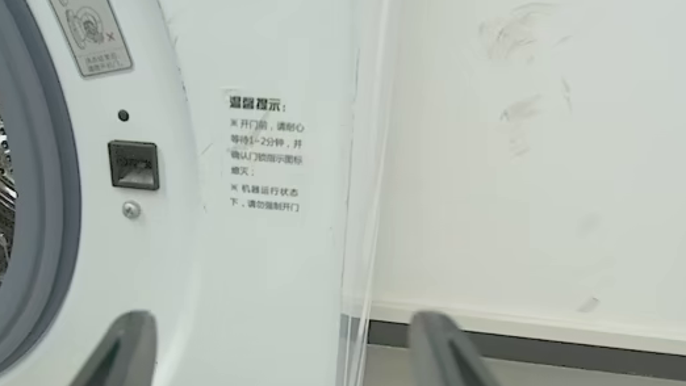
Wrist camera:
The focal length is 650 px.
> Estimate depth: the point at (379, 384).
35.0 inches
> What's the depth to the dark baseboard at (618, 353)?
36.7 inches
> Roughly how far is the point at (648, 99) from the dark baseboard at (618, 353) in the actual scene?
14.0 inches
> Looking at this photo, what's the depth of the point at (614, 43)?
31.6 inches
